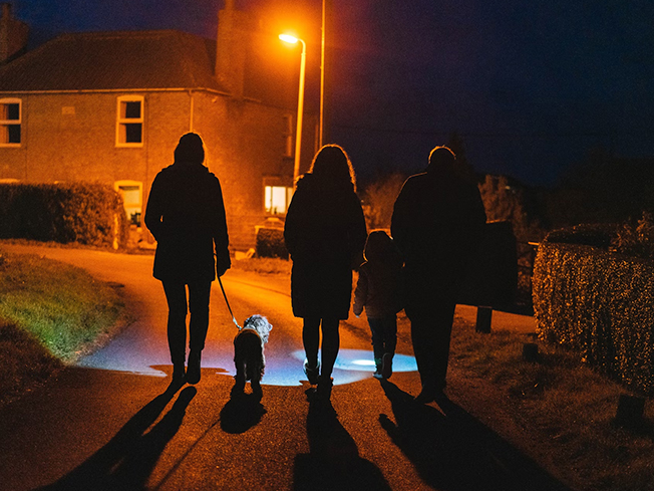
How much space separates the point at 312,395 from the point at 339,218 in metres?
1.61

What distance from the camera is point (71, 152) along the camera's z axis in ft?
96.4

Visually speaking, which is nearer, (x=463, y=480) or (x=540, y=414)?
(x=463, y=480)

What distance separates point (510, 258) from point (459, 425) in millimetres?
6840

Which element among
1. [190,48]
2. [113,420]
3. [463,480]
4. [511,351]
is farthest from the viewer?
[190,48]

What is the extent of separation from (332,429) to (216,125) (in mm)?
24621

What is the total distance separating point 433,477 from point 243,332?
231 cm

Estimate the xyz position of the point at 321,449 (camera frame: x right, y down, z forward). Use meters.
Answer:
(-0.04, 1.44, 5.03)

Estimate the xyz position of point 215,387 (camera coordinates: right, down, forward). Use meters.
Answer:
(-1.03, 1.30, 6.53)

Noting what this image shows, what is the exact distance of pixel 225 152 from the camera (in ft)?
96.0

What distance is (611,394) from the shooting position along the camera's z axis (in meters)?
6.28

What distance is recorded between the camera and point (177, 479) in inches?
171

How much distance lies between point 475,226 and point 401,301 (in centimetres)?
117

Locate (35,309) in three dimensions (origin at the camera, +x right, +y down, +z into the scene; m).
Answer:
(-3.60, 0.79, 8.77)

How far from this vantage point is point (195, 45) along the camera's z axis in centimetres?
3051

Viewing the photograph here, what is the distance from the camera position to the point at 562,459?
5.08m

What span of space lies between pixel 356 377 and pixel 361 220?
1881 mm

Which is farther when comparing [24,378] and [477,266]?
[477,266]

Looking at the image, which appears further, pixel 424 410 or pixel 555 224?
pixel 555 224

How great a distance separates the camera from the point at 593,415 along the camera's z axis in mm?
5774

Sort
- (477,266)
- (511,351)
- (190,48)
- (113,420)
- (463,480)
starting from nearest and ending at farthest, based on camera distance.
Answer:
(463,480) → (113,420) → (511,351) → (477,266) → (190,48)

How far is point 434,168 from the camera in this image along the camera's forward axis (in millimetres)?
6304

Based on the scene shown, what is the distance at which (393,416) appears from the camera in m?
5.89
